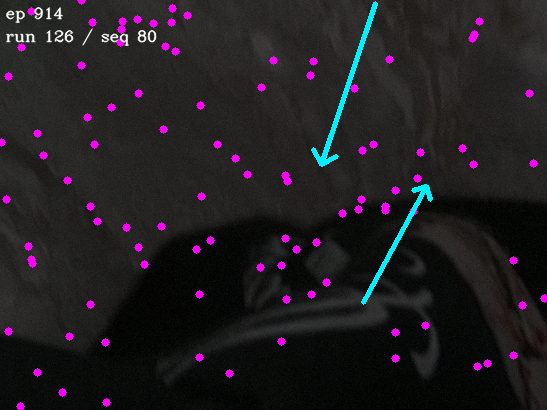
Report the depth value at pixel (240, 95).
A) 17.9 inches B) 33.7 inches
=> A
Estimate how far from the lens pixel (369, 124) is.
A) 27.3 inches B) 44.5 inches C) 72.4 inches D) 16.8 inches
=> D
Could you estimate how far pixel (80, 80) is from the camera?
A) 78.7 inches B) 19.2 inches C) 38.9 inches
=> B
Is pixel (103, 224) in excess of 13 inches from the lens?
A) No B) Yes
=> B
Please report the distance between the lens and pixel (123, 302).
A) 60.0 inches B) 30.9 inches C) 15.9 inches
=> C
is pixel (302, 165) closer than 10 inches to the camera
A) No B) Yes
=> A
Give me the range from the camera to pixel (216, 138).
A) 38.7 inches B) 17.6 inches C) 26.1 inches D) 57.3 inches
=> B
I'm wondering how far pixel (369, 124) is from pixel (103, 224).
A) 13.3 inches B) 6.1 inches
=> B
